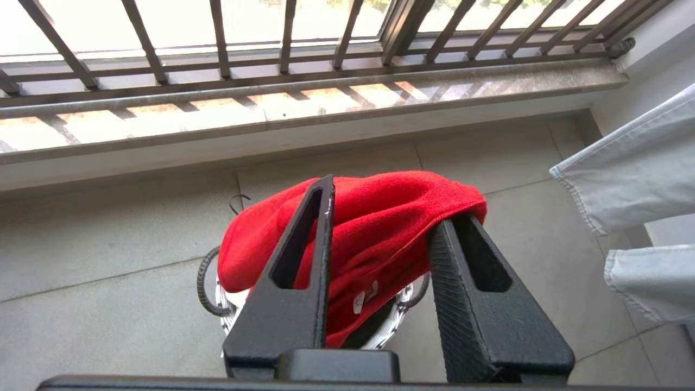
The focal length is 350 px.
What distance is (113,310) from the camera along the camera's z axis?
910mm

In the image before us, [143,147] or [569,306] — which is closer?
[143,147]

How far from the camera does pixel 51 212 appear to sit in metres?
0.929

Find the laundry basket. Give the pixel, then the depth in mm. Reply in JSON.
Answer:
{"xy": [226, 313], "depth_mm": 654}

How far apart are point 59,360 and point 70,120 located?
1.919 feet

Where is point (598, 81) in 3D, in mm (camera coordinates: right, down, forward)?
(835, -395, 1159)

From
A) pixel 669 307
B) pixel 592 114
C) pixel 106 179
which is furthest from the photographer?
pixel 592 114

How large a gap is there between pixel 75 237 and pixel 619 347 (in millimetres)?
1749

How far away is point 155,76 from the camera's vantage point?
72.8cm

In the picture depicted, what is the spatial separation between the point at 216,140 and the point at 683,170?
0.943 meters

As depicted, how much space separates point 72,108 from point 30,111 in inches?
2.77

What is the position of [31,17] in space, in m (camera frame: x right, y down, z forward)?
(-0.475, -0.275, 0.530)

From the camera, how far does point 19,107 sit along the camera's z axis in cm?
70.1

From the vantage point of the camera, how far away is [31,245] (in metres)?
0.901

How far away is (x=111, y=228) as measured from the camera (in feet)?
3.128

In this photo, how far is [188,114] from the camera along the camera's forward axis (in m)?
0.810

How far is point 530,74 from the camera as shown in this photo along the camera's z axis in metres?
1.101
